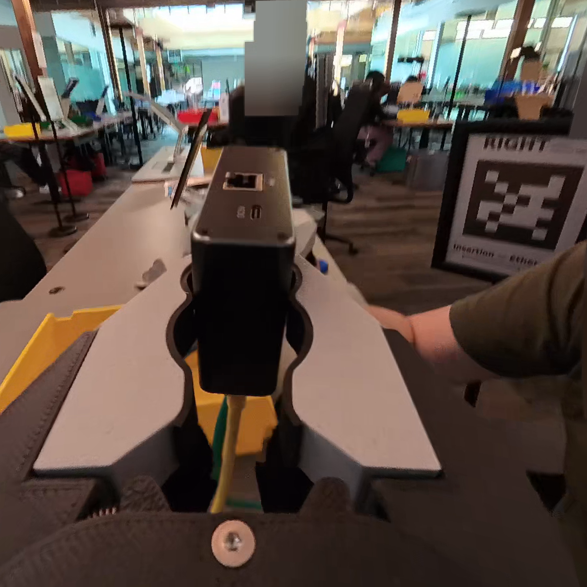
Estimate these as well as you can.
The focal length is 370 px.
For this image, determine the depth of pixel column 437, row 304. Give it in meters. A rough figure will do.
The camera is 2.16 meters from pixel column 437, row 304.
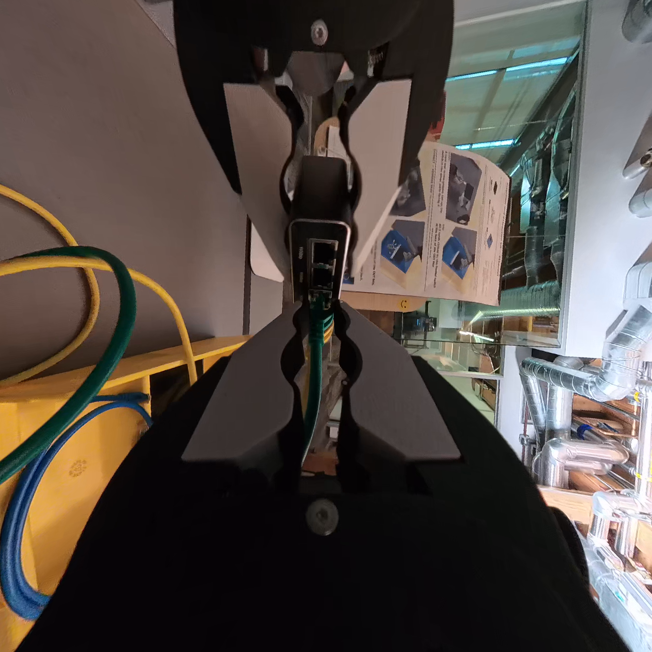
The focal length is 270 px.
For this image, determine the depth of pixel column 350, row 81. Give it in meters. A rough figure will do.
The camera is 3.11 meters from pixel column 350, row 81.
